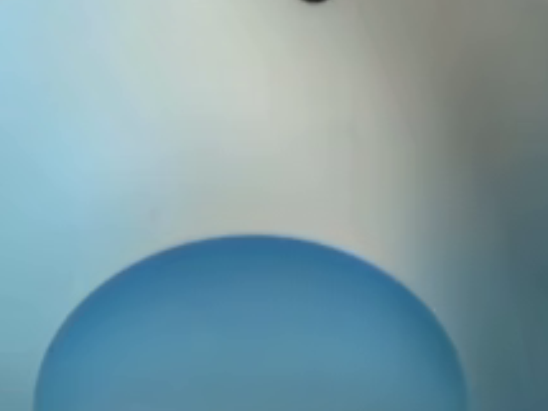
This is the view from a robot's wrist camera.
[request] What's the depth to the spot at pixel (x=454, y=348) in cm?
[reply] 7.6
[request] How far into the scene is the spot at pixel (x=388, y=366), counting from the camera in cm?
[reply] 7.6
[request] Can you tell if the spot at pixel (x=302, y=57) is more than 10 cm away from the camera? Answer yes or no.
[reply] No.
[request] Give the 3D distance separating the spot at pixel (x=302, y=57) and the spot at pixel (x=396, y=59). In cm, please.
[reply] 0.7
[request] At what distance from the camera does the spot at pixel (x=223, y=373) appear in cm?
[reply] 7.4
